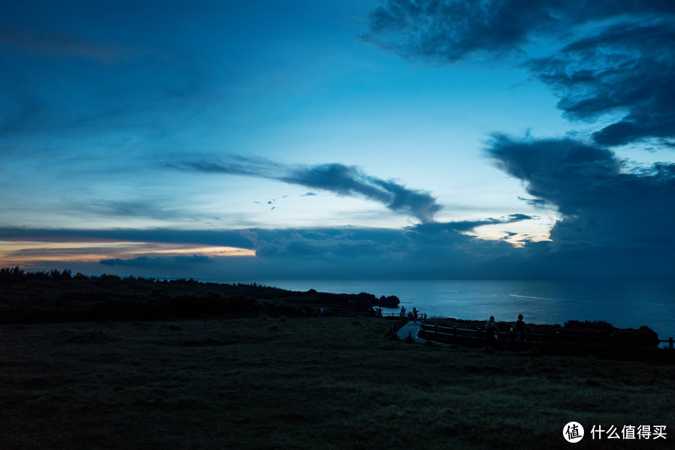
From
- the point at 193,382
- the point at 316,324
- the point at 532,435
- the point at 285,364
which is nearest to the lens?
the point at 532,435

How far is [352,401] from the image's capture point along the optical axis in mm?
11820

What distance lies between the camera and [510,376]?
1517cm

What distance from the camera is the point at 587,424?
9125mm

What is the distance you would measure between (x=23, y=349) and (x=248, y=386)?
13188mm

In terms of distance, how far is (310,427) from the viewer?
983 centimetres

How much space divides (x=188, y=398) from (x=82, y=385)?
418 cm

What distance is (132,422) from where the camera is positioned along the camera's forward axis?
9992mm

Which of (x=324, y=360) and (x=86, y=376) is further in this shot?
(x=324, y=360)

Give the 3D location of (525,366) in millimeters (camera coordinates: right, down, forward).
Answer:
(7856, 5916, 16359)

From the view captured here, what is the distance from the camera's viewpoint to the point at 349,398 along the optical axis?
12133mm

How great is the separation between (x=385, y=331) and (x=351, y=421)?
67.4 feet

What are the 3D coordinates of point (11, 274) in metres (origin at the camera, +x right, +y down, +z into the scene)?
(-43.49, 6.60, 52.28)

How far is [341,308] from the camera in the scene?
67.6 metres

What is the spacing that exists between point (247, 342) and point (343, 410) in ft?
45.8

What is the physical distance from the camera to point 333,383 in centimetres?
1390

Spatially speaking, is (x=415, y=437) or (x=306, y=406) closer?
(x=415, y=437)

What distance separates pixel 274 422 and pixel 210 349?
467 inches

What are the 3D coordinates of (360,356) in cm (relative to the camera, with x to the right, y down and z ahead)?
(114, 641, 1906)

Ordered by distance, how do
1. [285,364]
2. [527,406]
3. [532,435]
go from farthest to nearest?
[285,364], [527,406], [532,435]

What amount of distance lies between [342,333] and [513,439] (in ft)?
63.1

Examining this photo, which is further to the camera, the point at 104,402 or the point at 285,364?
the point at 285,364

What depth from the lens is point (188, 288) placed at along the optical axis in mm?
59625
